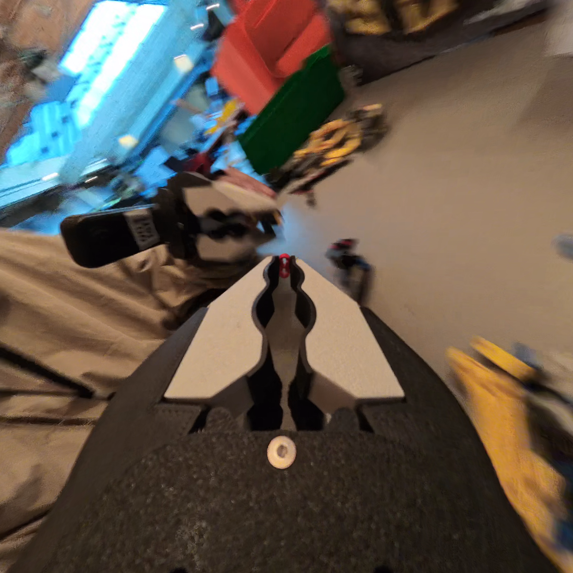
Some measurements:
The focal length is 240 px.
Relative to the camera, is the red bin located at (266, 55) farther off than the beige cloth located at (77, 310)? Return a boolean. true
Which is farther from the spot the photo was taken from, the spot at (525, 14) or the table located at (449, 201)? the spot at (525, 14)
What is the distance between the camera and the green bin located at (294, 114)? Around 55.2 cm.
